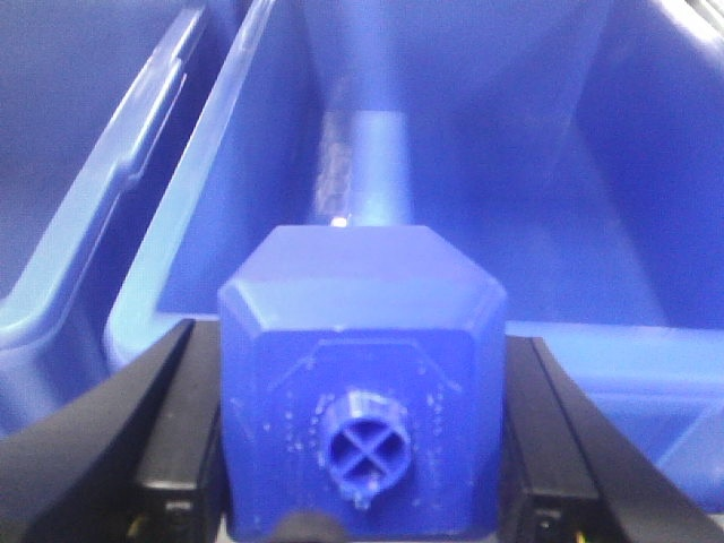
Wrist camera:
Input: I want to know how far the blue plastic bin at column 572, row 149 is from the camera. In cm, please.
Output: about 59.5 cm
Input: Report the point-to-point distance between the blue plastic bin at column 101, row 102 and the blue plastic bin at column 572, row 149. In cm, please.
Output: about 47.2 cm
